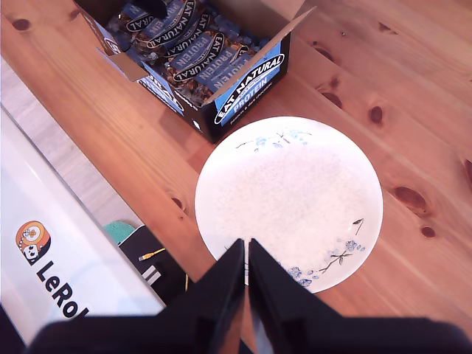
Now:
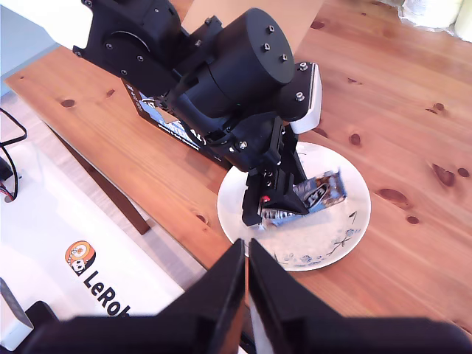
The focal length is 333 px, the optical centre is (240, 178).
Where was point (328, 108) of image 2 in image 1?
[348, 66]
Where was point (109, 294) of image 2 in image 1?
[65, 292]
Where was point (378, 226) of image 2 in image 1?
[386, 236]
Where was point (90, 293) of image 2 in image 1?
[44, 289]
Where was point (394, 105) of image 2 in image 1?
[432, 70]
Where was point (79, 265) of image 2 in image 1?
[31, 252]
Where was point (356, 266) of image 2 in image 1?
[352, 283]
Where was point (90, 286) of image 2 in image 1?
[44, 279]
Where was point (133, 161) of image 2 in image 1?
[99, 116]
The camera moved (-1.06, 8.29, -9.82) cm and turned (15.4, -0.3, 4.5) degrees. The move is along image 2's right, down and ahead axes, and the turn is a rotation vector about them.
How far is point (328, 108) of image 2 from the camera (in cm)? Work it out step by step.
Match in image 1: (348, 66)
Lens distortion: small
Corrected for the turn = (348, 66) rotated by (-15.4, 0.3, -4.5) degrees = (339, 152)
Parallax in y = 152 − 108 = 44 px
Pixels from centre = 152 − 178 = -26 px
Depth = (focal length × move down − pixels from centre × move ahead) ÷ parallax = (333 × 8.29 − (-26) × (-9.82)) ÷ 44 = (2760.57 − 255.32) ÷ 44 = 2505.25 ÷ 44 = 56.9 cm
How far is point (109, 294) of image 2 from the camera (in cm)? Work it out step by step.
Match in image 1: (65, 292)
Lens distortion: small
Corrected for the turn = (65, 292) rotated by (-15.4, 0.3, -4.5) degrees = (56, 421)
Parallax in y = 421 − 294 = 127 px
Pixels from centre = 421 − 178 = 243 px
Depth = (focal length × move down − pixels from centre × move ahead) ÷ parallax = (333 × 8.29 − 243 × (-9.82)) ÷ 127 = (2760.57 − (-2386.26)) ÷ 127 = 5146.83 ÷ 127 = 40.5 cm
